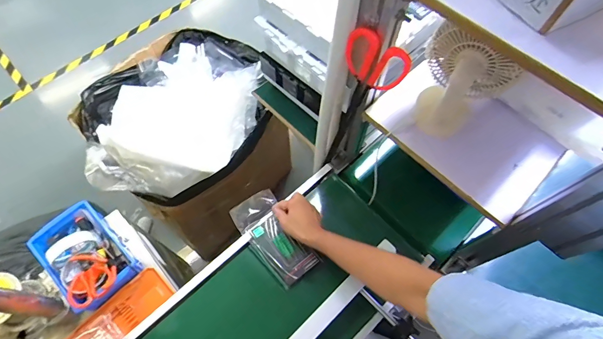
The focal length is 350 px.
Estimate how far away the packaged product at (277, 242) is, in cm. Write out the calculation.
Opposite edges: (245, 199), (302, 276)
Actual size ~ 18.8 cm
Size in pixels = sqrt((302 - 245)**2 + (276 - 199)**2) = 96 px
Distance = focal length * actual size / size in pixels = 350 * 18.8 / 96 = 68.5 cm
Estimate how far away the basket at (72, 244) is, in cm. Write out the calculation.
Opposite edges: (53, 218), (112, 295)
Actual size ~ 20.8 cm
Size in pixels = sqrt((112 - 53)**2 + (295 - 218)**2) = 97 px
Distance = focal length * actual size / size in pixels = 350 * 20.8 / 97 = 75.1 cm
